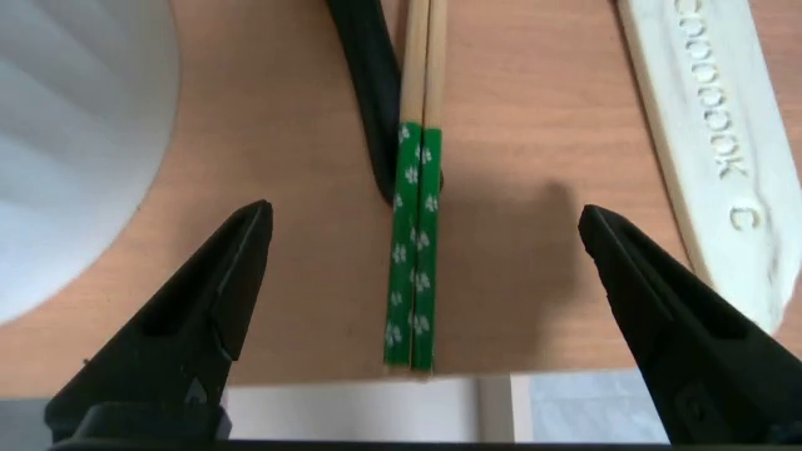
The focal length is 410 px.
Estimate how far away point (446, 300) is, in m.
0.139
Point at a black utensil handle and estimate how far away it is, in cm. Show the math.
Pixel: (365, 113)
Endpoints: (357, 101), (398, 90)
Span in the image = sqrt((398 - 357)**2 + (101 - 90)**2) = 42 px
Actual span ~ 1.5 cm
Depth = focal length * actual span / span in the image = 410 * 1.5 / 42 = 14.6 cm
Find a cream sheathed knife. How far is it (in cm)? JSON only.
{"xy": [702, 163], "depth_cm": 14.3}
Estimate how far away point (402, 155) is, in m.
0.135
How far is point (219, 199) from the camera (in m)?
0.139
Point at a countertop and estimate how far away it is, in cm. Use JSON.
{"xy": [539, 301], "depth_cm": 14.2}
